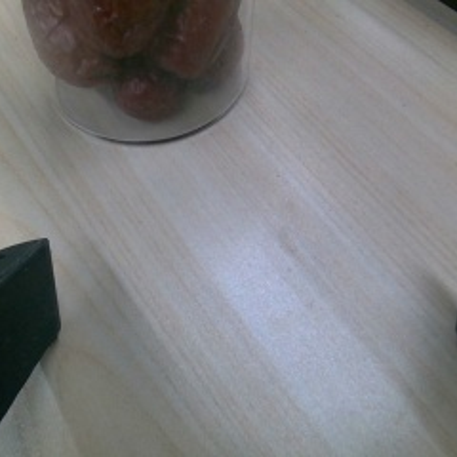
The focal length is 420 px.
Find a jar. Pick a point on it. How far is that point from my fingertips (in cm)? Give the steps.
Where the fingertips would meet: at (252, 252), depth ≈ 11.2 cm
Jar: at (143, 58), depth ≈ 10.0 cm
Forward = object depth - fingertip depth = 10.0 - 11.2 = -1.2 cm
Right of the fingertips ≈ -2.7 cm
Down from the fingertips ≈ -4.8 cm
Total distance = √(forward² + right² + down²) = √((-1.2)² + (-2.7)² + (-4.8)²) = 5.6 cm
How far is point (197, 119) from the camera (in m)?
0.118
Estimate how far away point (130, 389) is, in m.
0.090
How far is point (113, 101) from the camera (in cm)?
11.0
